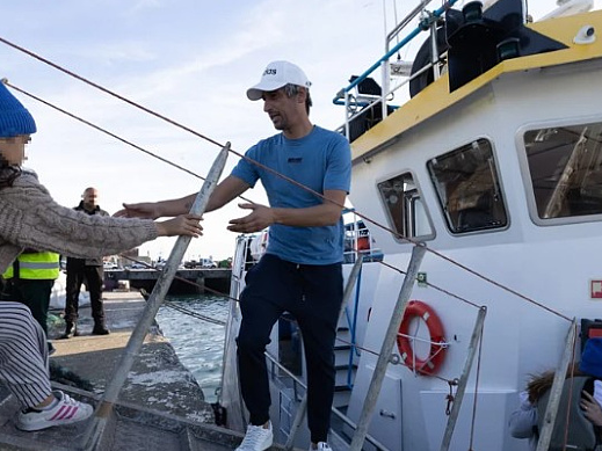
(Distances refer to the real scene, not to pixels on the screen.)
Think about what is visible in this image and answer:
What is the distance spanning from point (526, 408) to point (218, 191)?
2131mm

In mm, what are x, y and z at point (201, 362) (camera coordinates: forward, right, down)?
(11667, -2302, 3186)

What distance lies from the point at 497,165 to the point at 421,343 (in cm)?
152

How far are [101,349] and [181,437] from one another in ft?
15.6

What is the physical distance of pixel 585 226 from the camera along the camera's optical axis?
3244 mm

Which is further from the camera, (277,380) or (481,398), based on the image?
(277,380)

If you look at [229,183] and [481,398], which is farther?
[481,398]

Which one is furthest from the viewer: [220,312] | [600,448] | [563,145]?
[220,312]

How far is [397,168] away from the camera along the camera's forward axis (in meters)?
4.52

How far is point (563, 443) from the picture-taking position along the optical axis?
2636 mm

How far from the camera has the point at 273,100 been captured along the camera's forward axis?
2406mm

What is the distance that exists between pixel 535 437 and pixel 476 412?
0.56 metres

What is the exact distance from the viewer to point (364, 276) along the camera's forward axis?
18.8 ft

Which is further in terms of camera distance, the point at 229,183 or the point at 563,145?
the point at 563,145

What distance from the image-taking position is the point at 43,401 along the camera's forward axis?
2040 mm

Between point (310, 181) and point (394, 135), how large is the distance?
2.05m

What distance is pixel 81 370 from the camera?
5607mm

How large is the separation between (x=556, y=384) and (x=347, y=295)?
1128 mm

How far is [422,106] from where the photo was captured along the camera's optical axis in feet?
12.9

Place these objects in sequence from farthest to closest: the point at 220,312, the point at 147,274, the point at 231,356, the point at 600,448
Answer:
the point at 147,274
the point at 220,312
the point at 231,356
the point at 600,448

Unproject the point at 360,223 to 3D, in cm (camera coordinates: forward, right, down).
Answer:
(704, 84, -3)

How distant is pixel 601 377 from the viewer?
264 centimetres

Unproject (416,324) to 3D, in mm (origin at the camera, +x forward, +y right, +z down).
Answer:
(4049, 952, 809)
